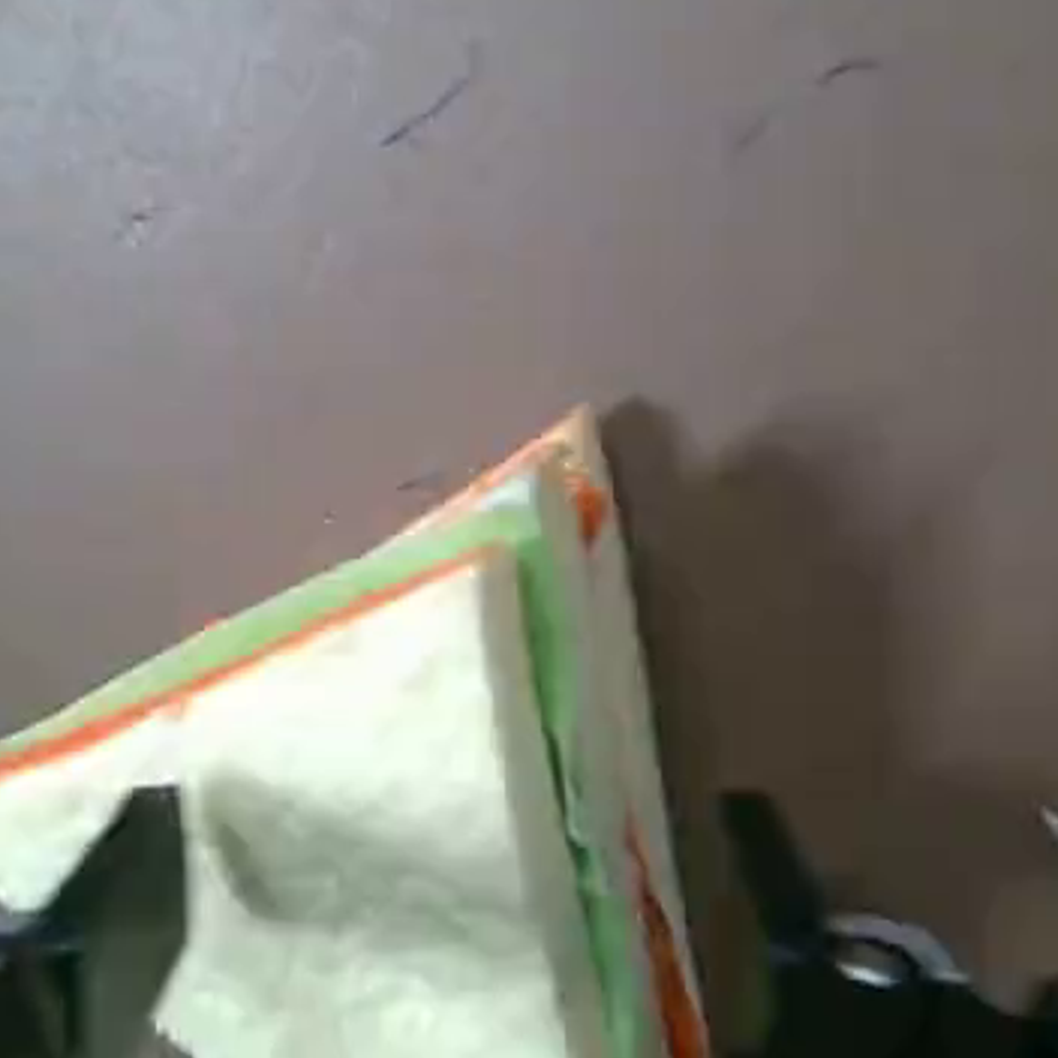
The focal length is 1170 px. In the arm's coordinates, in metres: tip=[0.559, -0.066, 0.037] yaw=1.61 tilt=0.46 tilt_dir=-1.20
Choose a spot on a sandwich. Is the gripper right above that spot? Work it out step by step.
Sandwich: pixel (365, 867)
Going straight down, the gripper lands at: (457, 827)
Offset right in the image ≈ -0.004 m
Offset up in the image ≈ 0.004 m
Image right, in the arm's axes = (cos(yaw), sin(yaw)) = (cos(1.61), sin(1.61)) = (-0.039, 0.999)
Image up, in the arm's axes = (-sin(yaw), cos(yaw)) = (-0.999, -0.039)
Move = offset right · image right + offset up · image up = -0.004 · (-0.039, 0.999) + 0.004 · (-0.999, -0.039) = (-0.004, -0.004) m
Target = tip + move = (0.559, -0.066) + (-0.004, -0.004) = (0.555, -0.070) m
Length of the move = √((-0.004)² + (-0.004)²) = 0.006 m
Lined up (within 0.02 m)? 0.006 < 0.02, so yes
